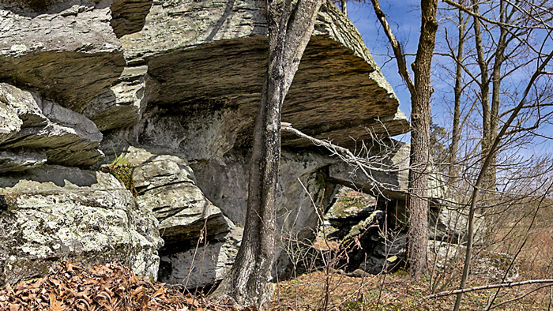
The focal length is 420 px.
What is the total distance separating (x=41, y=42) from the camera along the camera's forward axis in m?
4.00

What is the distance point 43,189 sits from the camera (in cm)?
448

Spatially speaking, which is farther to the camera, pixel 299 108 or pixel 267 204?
pixel 299 108

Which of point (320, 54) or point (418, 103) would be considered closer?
point (320, 54)

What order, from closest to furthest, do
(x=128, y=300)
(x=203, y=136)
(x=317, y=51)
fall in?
(x=128, y=300)
(x=317, y=51)
(x=203, y=136)

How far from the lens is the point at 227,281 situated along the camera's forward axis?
5.57 m

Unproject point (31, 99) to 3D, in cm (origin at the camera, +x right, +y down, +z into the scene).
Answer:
(-246, -57, 416)

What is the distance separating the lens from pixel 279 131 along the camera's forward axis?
5.82 meters

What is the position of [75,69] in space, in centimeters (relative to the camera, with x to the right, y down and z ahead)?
(-215, -92, 445)

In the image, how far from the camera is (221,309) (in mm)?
4465

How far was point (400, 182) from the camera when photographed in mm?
9523

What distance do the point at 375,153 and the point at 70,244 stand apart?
293 inches

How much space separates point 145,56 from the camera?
20.0 ft

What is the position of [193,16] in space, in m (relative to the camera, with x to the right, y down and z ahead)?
(-1.23, -2.06, 6.15)

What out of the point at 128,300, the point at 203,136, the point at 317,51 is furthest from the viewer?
the point at 203,136

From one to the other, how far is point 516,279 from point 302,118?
18.5 feet

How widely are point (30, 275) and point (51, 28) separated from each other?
236cm

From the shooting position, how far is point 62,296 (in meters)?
3.31

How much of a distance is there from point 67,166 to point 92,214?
1.08m

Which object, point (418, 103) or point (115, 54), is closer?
point (115, 54)

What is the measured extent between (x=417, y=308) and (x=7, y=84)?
5651mm

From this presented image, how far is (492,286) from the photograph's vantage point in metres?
2.12

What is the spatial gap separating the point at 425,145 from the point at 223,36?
4.69 m
